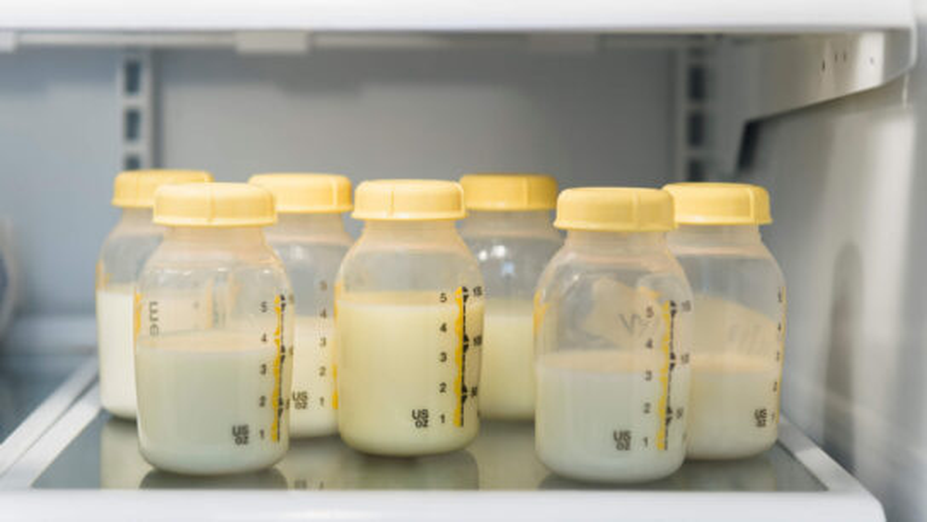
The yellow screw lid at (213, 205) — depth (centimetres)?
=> ~63.6 cm
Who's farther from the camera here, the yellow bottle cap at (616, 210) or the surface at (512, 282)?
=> The surface at (512, 282)
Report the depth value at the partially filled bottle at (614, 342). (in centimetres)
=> ~66.3 cm
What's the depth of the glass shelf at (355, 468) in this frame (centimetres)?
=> ~67.8 cm
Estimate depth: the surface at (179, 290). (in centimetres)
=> ~66.1 cm
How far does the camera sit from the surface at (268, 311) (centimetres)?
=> ~66.4 cm
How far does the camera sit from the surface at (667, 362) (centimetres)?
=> ~65.3 cm
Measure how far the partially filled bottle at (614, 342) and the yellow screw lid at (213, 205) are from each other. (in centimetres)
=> ~17.2 cm
